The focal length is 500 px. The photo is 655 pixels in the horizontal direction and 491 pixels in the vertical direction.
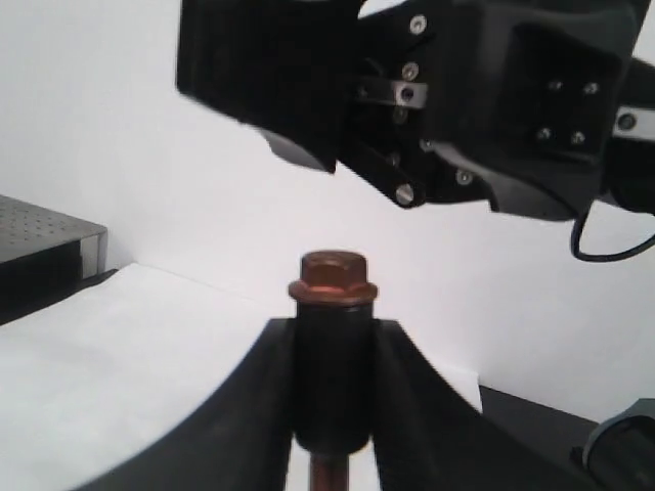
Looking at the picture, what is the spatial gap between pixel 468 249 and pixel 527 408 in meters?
0.23

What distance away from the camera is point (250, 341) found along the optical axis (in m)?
0.67

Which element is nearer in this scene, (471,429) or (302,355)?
(471,429)

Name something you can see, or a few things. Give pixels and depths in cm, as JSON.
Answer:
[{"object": "black cylindrical sleeve", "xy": [329, 380], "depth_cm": 10.4}]

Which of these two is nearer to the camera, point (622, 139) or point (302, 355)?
point (302, 355)

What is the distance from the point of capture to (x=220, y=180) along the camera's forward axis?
72.4cm

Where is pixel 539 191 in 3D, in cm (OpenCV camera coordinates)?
(5.9, -0.9, 14.1)

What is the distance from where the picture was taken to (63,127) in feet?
2.48

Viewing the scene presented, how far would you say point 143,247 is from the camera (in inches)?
30.80

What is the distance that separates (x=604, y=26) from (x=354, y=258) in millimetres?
92

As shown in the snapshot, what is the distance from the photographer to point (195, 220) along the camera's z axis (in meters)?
0.75

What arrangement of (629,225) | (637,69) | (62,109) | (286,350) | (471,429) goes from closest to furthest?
(471,429) < (286,350) < (637,69) < (629,225) < (62,109)

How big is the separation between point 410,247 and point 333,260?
0.59 metres

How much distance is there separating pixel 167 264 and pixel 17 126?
30.6 cm

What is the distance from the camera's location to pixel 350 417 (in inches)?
4.15

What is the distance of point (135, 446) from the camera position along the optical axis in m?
0.47

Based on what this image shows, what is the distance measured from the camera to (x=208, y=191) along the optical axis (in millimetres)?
733

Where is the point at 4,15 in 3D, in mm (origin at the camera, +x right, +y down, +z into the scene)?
(-463, -298, 729)
